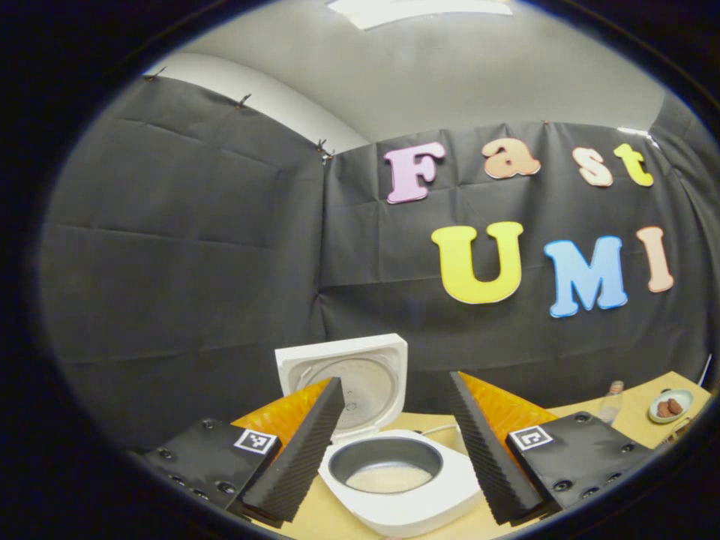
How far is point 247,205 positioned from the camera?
87.8cm

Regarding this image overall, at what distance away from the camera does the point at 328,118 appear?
7.528ft

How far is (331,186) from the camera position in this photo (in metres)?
1.243

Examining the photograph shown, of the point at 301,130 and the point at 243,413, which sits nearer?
the point at 243,413

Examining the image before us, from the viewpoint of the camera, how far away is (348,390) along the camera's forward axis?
1.345 ft

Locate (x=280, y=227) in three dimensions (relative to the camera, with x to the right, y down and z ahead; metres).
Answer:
(-0.359, -0.211, 1.010)

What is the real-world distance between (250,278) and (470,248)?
33.01 inches

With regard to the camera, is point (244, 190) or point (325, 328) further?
point (325, 328)

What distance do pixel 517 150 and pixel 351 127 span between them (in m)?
2.559

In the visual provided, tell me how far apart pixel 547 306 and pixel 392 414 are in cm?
64.8

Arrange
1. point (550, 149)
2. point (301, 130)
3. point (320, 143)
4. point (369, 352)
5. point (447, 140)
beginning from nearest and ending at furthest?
point (369, 352), point (550, 149), point (447, 140), point (320, 143), point (301, 130)

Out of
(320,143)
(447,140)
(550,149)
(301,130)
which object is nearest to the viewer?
(550,149)

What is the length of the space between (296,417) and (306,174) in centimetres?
130.5

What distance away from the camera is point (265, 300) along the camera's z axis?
0.893 meters

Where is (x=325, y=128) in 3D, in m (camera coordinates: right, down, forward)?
(-0.442, -1.791, 2.241)

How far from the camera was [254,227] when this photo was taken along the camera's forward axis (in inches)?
35.44

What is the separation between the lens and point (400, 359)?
443 mm

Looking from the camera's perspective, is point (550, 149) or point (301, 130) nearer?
point (550, 149)

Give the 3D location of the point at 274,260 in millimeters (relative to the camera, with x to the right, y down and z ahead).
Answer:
(-361, -45, 959)

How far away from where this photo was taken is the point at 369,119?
2.419 metres

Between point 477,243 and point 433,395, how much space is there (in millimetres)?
689

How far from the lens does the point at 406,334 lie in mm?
871

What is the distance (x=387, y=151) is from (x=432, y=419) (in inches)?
54.49
